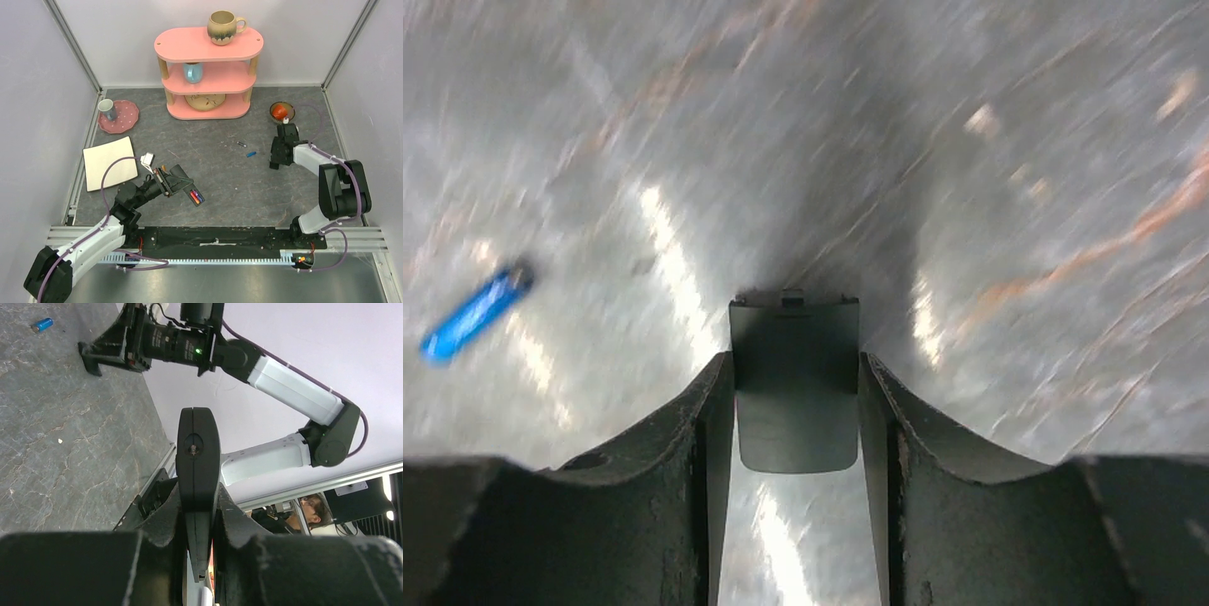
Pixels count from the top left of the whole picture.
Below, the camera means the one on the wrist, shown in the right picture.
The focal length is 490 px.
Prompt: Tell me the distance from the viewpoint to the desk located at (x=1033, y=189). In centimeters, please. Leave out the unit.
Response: 13.2

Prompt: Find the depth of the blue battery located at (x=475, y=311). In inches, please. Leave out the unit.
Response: 5.8

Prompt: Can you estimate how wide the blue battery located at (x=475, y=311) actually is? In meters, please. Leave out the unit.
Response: 0.010

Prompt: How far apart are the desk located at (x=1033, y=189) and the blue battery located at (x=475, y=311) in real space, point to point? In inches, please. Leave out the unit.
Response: 6.5

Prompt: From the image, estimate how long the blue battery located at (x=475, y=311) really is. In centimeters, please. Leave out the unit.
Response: 4.5

